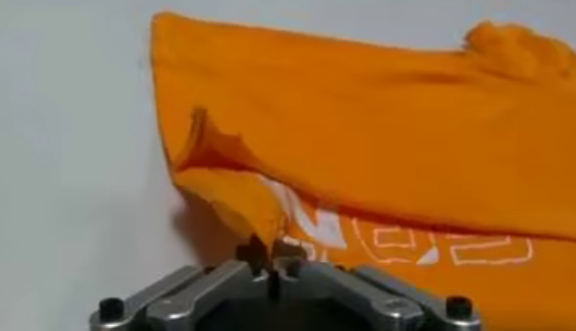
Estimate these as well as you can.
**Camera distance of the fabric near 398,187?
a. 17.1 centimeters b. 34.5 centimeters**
b. 34.5 centimeters

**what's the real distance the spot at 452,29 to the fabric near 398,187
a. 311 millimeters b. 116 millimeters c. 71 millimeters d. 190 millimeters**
a. 311 millimeters

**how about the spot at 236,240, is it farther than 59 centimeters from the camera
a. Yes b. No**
b. No

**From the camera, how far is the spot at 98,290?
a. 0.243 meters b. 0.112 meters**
a. 0.243 meters

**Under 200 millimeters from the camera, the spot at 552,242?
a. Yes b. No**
b. No

